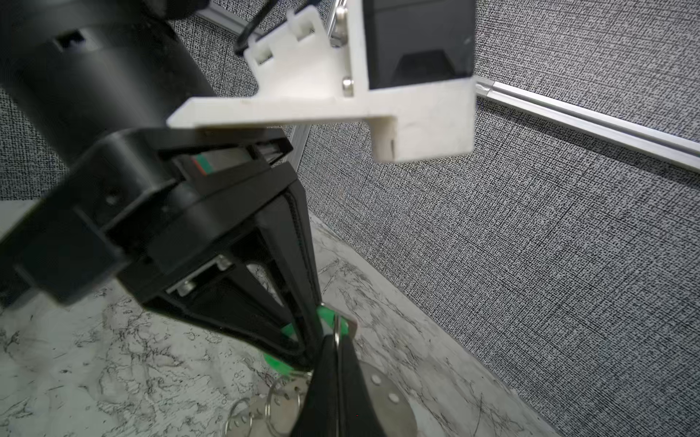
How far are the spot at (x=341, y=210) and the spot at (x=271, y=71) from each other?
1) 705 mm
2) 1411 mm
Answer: 1)
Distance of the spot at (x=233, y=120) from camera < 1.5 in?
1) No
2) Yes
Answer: 1)
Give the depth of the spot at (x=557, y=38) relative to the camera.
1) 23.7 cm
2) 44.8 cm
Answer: 2)
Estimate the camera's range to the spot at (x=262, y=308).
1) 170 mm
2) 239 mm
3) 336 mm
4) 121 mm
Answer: 4)
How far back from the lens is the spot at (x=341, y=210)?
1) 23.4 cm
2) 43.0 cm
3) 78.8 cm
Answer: 3)
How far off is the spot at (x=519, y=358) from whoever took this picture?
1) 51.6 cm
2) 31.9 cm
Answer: 1)
